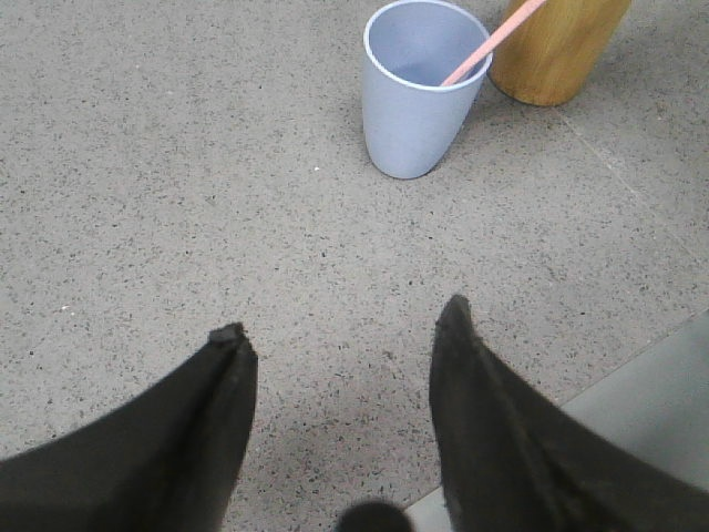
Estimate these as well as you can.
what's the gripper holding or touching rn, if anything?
Nothing, jaws are empty

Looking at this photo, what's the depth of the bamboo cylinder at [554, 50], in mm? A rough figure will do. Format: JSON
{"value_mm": 407}

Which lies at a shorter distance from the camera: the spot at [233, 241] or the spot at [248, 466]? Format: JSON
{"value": "spot at [248, 466]"}

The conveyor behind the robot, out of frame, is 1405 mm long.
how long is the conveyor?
1405 mm

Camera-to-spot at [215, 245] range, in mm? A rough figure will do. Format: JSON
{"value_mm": 369}

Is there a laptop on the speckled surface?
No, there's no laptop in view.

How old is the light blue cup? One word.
Unknown

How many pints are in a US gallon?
There are 8 pints in a US gallon.

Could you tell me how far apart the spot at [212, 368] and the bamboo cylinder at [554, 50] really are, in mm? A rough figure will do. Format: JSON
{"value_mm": 392}

